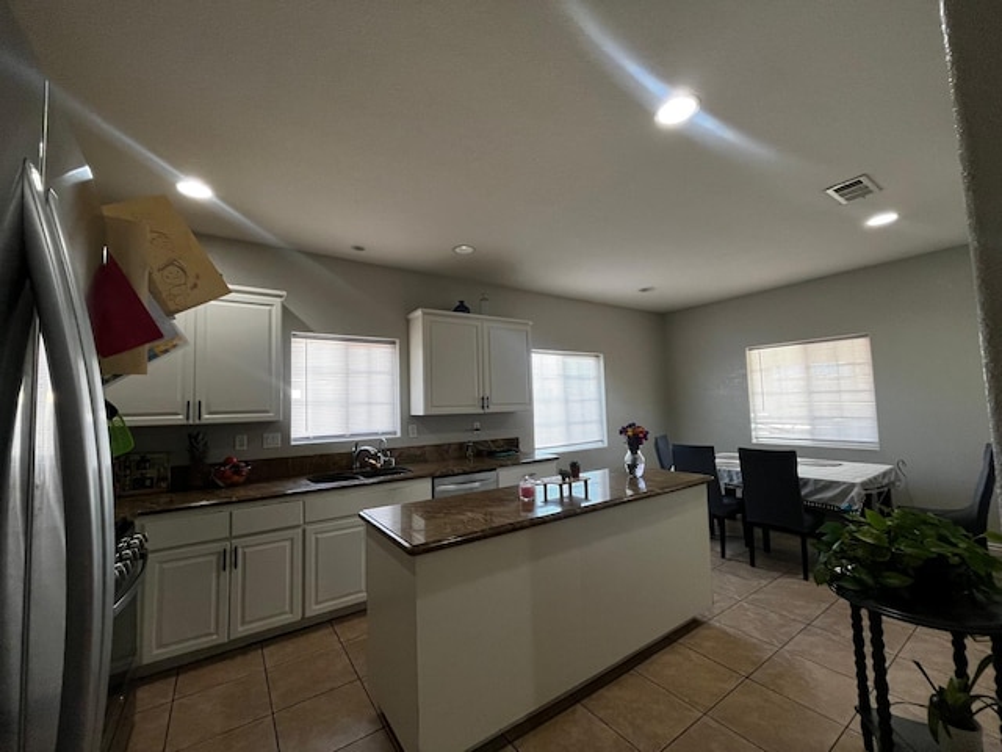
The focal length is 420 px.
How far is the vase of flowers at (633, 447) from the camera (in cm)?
260.5
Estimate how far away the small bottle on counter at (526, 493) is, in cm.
209.2
